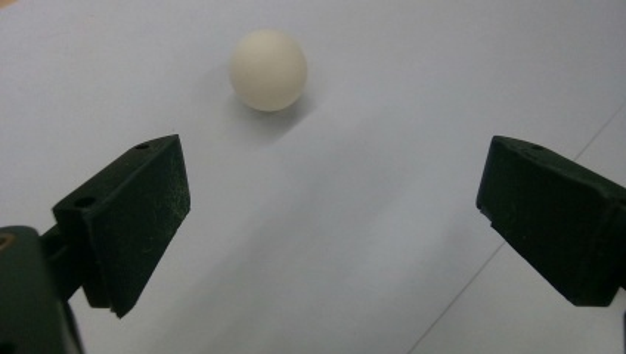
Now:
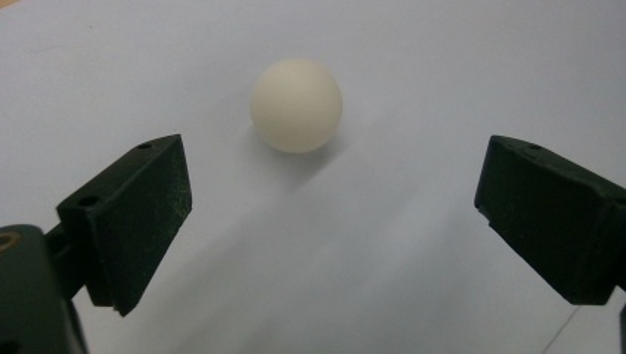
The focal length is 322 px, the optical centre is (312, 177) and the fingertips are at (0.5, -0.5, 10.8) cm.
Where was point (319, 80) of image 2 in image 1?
[285, 44]
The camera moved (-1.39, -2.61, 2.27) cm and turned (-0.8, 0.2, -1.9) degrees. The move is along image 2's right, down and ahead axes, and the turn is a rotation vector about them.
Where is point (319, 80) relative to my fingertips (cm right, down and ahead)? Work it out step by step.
Same point in image 1: (285, 44)
Lens distortion: small
Without the rotation = (285, 44) rotated by (0.8, -0.2, 1.9) degrees = (288, 38)
Parallax in y = 38 − 80 = -42 px
Pixels from centre = 38 − 177 = -139 px
Depth = (focal length × move down − pixels from centre × move ahead) ÷ parallax = (322 × (-2.61) − (-139) × 2.27) ÷ (-42) = (-840.42 − (-315.53)) ÷ (-42) = -524.89 ÷ (-42) = 12.5 cm
Right of the camera = (x − centre x) × depth ÷ focal length = (319 − 312) × 12.5 ÷ 322 = 0.3 cm
Down from the camera = (y − centre y) × depth ÷ focal length = (80 − 177) × 12.5 ÷ 322 = -3.8 cm
Offset = (right, down, depth) − fingertips = (0.3, -3.8, 12.5) − (0.5, -0.5, 10.8) = (-0.2, -3.3, 1.7) cm
Between the fingers? no
